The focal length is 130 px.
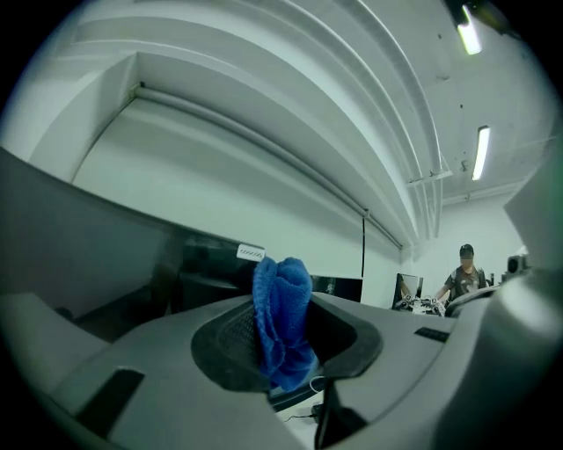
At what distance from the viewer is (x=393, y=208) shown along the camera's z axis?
126.0 centimetres

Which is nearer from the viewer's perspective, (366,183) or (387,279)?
(366,183)

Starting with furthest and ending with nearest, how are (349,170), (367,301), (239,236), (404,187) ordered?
(404,187), (367,301), (349,170), (239,236)

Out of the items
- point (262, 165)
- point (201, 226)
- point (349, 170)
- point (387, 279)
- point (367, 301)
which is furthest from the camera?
point (387, 279)

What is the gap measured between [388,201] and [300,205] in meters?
1.097

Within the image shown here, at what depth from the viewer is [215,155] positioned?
19.01 inches

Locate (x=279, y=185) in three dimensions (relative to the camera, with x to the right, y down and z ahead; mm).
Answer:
(-19, -205, 644)

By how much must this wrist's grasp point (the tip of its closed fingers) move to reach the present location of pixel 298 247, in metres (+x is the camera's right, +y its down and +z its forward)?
(0.069, 0.052, 0.538)

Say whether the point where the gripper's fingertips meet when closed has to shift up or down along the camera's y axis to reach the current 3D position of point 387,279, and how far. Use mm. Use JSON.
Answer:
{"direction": "down", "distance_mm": 639}

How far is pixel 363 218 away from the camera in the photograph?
114.9 centimetres

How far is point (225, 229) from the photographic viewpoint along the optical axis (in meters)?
0.469

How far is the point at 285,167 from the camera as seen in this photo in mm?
688

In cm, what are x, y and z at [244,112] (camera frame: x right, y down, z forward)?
(-17.5, -52.1, 48.9)

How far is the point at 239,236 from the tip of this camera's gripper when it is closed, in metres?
0.423

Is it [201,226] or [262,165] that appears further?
[262,165]

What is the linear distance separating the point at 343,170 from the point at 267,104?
1.859 ft

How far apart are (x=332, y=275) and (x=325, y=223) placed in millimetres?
323

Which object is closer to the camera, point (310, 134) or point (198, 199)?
point (198, 199)

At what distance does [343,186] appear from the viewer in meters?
0.900

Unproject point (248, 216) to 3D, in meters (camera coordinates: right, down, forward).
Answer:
(-0.141, -0.039, 0.529)

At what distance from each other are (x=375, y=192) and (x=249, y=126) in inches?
37.35

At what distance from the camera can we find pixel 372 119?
0.696 meters

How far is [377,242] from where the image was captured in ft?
4.263

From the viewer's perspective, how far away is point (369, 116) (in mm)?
684

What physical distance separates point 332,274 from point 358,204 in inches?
26.91

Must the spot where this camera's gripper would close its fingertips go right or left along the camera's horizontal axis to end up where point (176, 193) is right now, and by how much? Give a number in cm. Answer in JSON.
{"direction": "left", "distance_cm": 38.0}

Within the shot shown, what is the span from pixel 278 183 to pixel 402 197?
1407mm
